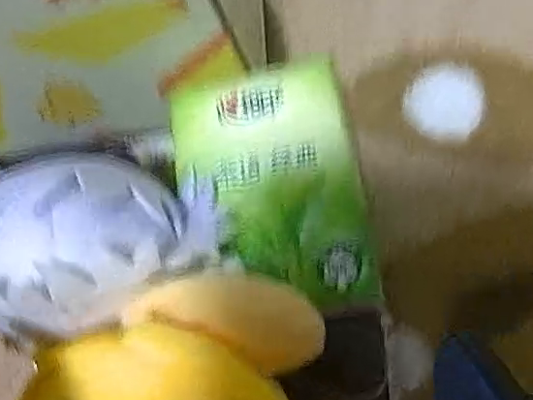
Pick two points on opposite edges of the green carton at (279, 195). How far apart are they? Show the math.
True size ≈ 4.2 cm
Opposite edges: (216, 209), (361, 178)
Size in pixels = √((361 − 216)² + (209 − 178)²) = 148 px
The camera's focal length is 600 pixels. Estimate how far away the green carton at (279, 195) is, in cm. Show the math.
Distance from the camera = focal length × true size / size in pixels = 600 × 4.2 / 148 = 17.0 cm
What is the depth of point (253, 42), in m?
0.205
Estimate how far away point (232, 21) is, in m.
0.176
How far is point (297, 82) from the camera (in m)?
0.176
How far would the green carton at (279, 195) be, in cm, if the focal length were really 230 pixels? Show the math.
Distance from the camera = focal length × true size / size in pixels = 230 × 4.2 / 148 = 6.5 cm
